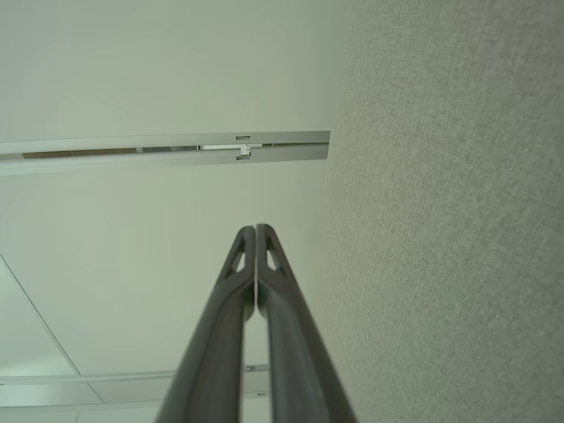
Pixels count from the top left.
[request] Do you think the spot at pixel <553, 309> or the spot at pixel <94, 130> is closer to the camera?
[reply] the spot at pixel <553, 309>
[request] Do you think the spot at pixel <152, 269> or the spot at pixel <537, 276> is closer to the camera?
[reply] the spot at pixel <537, 276>
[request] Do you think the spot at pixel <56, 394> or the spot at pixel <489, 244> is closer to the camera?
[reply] the spot at pixel <489, 244>
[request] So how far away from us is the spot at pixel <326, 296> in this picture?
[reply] approx. 17.0 in
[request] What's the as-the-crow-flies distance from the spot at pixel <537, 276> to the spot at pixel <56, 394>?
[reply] approx. 66.8 in
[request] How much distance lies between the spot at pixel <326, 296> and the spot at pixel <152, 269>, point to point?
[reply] approx. 24.9 in
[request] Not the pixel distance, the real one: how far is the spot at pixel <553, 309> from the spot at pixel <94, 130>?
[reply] approx. 30.3 in
